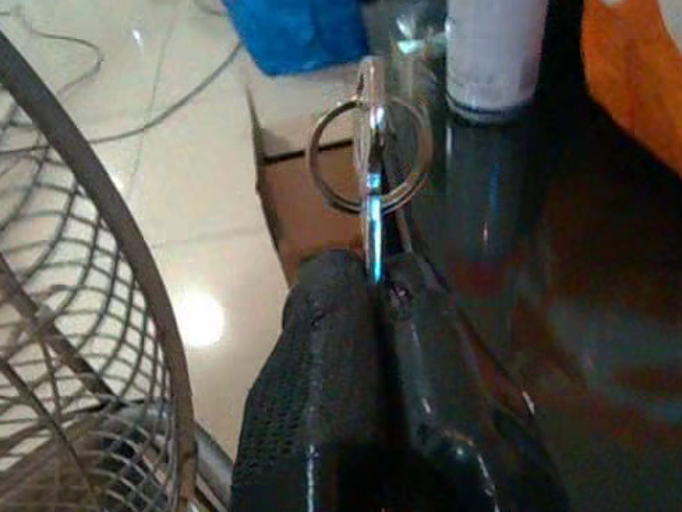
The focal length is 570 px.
sensor-to-spot at x=589, y=50 distance - 32 cm
estimated depth of the spot at x=410, y=458 - 6 cm
camera depth of the spot at x=380, y=437 - 6 cm
depth reading for the spot at x=470, y=367 - 6 cm
est. distance the spot at x=410, y=458 to the spot at x=373, y=80 - 7 cm
the spot at x=290, y=402 distance from lens - 6 cm
the spot at x=74, y=134 range from camera - 15 cm
the spot at x=589, y=50–the spot at x=470, y=367 distance - 32 cm
